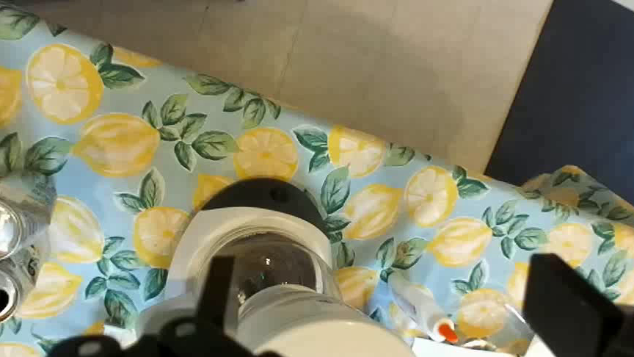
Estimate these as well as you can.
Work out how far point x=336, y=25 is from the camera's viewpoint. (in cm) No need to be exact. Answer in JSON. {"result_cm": 146}
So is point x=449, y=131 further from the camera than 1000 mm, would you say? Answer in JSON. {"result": true}
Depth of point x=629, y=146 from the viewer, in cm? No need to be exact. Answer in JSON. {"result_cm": 172}
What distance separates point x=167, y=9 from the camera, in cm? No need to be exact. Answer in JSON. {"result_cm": 133}
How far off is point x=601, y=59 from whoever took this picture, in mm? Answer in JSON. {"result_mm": 1644}
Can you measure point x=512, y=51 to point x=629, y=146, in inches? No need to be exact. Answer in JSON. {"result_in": 19}
